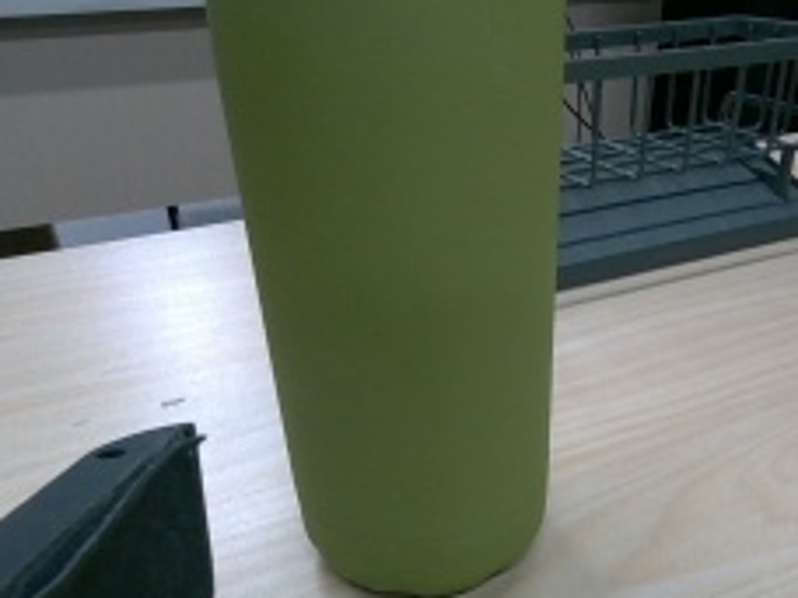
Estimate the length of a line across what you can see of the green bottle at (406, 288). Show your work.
True span: about 6.5 cm
Opposite edges: (260, 288), (554, 288)
Span in pixels = 554 - 260 = 294 px
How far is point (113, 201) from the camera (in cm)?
145.4
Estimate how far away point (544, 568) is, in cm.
21.0
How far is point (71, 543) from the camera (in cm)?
6.8
